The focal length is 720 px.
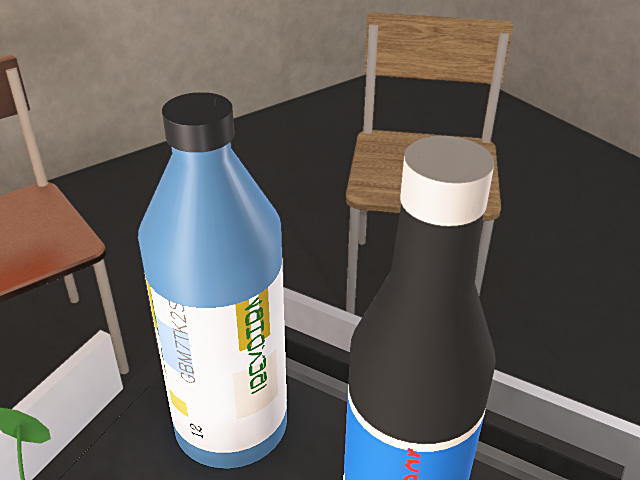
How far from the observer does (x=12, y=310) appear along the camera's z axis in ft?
7.687

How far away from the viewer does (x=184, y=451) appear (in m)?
0.421

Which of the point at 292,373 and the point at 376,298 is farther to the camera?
the point at 292,373

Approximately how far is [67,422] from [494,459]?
848 millimetres

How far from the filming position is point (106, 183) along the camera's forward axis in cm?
292.5

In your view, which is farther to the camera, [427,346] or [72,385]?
[72,385]

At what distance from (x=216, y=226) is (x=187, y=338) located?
2.56 inches

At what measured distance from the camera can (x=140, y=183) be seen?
2927 mm

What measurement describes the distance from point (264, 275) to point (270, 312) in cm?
2.7

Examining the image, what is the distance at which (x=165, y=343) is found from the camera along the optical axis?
36.4cm

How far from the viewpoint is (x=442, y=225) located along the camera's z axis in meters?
0.242

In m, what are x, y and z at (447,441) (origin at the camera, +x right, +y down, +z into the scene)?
(0.052, 0.081, 0.292)

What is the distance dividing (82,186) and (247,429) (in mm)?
2691

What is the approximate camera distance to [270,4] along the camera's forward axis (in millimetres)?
3162

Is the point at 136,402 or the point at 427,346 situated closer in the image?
the point at 427,346

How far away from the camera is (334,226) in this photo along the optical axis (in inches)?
106.73

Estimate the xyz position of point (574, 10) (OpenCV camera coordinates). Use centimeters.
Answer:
(109.5, -98.7, 310.6)

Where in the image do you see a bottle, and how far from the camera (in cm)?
(216, 290), 32.9 cm
